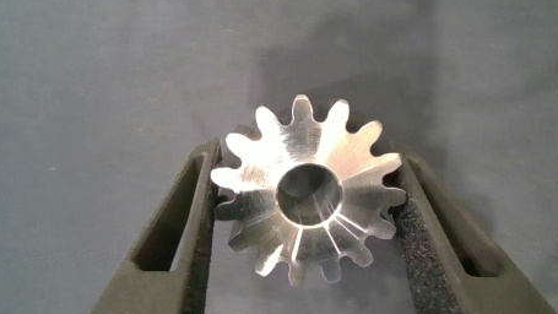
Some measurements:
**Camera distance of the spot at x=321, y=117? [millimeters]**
Roughly 147 mm from the viewpoint.

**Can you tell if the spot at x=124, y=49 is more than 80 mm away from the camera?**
Yes.

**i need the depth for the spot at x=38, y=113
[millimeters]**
161 mm or so.

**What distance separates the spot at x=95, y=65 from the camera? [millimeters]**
Around 154 mm.

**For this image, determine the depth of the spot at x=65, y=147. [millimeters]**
Roughly 163 mm.

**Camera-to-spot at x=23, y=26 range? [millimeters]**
Looks like 153 mm.

